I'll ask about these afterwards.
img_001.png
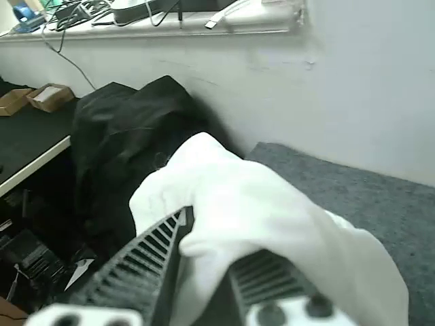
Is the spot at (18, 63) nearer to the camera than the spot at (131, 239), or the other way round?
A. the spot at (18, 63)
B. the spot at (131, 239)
B.
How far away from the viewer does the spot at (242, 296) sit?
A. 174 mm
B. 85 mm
B.
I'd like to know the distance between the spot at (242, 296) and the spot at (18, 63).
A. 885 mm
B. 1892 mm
B.
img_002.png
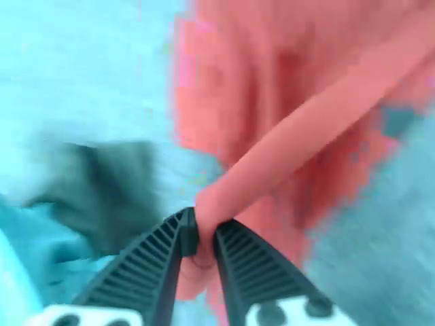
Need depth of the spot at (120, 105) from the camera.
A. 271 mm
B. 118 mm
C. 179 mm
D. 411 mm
A.
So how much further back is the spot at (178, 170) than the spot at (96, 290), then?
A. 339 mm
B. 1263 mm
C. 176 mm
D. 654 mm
C.
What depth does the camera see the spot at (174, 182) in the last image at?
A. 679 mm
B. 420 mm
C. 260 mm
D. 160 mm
C.
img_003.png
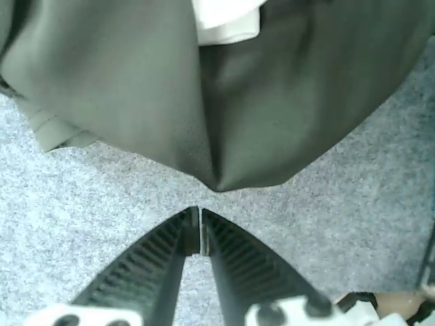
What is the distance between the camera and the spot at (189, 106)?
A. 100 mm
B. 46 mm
A.
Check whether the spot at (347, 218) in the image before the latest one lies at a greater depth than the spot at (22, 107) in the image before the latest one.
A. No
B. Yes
A.
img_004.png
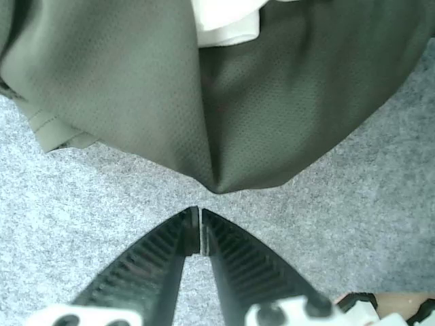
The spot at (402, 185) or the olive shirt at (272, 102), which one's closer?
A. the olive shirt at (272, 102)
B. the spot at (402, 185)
A.
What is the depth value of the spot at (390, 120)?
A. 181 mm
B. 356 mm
A.
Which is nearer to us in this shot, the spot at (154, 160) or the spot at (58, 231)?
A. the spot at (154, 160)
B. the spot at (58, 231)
A.
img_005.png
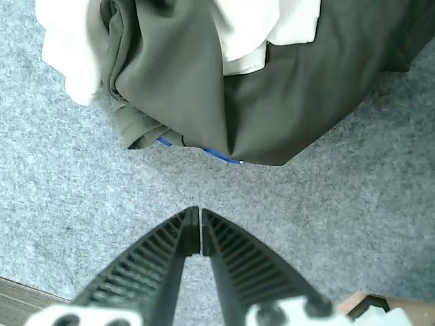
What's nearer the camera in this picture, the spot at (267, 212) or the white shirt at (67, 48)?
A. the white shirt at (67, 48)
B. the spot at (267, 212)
A.
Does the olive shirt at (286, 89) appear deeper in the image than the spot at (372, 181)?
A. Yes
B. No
B.
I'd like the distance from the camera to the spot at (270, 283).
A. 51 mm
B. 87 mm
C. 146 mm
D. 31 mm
B.
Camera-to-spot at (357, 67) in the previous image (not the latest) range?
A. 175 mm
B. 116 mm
B.
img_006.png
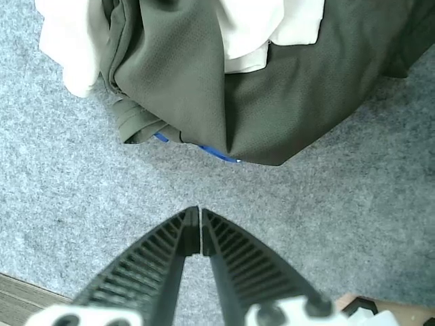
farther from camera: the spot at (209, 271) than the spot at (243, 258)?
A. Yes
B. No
A.
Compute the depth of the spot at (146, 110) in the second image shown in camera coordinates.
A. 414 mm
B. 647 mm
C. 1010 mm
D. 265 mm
D.
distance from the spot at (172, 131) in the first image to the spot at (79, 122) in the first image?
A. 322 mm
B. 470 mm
A.
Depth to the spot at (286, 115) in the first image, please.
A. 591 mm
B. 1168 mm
A.
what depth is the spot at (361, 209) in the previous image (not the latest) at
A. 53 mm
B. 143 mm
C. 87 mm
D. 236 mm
D.
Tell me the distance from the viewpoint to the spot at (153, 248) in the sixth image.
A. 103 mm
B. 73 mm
A.
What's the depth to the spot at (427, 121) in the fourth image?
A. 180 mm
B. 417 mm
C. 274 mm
A.
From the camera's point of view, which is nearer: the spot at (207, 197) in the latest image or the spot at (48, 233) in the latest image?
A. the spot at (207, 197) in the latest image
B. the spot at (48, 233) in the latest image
A.
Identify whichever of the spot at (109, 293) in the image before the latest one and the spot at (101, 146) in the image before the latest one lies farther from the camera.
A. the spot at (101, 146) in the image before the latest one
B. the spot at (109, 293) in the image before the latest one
A.
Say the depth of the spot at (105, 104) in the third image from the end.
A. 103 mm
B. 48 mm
A.
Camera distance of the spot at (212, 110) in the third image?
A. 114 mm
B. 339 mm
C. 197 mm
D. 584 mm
A.
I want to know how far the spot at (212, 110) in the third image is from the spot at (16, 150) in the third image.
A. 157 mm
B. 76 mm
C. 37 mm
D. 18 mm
A.
